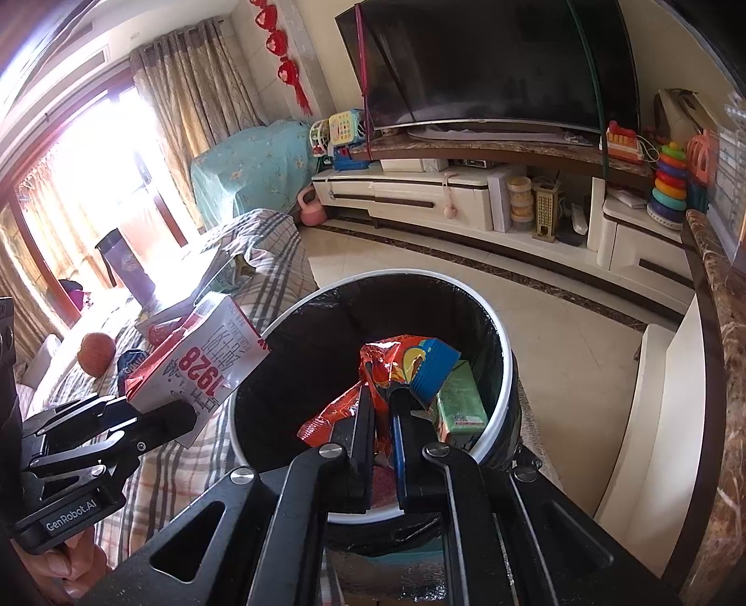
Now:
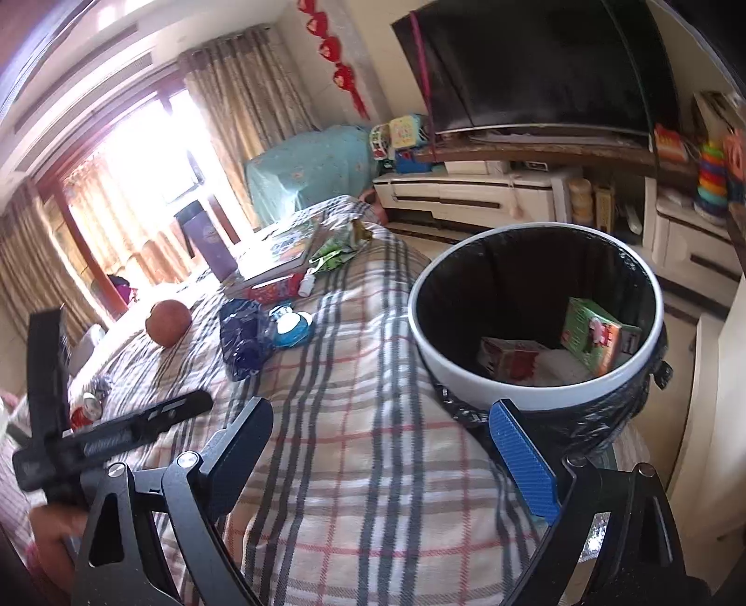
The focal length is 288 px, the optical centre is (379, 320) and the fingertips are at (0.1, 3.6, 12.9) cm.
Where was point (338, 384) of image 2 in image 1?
[193, 443]
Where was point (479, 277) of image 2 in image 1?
[334, 326]
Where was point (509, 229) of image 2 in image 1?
[364, 276]
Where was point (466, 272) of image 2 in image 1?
[316, 324]
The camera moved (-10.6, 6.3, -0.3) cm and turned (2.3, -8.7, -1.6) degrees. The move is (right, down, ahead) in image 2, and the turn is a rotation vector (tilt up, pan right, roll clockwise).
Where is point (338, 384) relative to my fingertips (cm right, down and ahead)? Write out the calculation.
In image 1: (193, 443)
Lens distortion: too large to triangulate
Depth ≈ 22.3 cm
Right of the camera = (x - centre x) * depth / focal length = (338 - 379) * 22.3 / 288 = -3.2 cm
Down from the camera = (y - centre y) * depth / focal length = (384 - 320) * 22.3 / 288 = 5.0 cm
Offset = (right, down, depth) - fingertips = (-3.2, 5.0, 22.3) - (0.1, 3.6, 12.9) = (-3.3, 1.4, 9.4) cm
Would the fingertips close on that exact spot? no
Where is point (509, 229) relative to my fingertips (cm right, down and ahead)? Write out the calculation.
In image 1: (364, 276)
Lens distortion: too large to triangulate
Depth ≈ 25.9 cm
Right of the camera ≈ 13.2 cm
Down from the camera ≈ -9.2 cm
Offset = (right, down, depth) - fingertips = (13.2, -9.2, 25.9) - (0.1, 3.6, 12.9) = (13.1, -12.8, 13.0) cm
Would the fingertips close on that exact spot? no
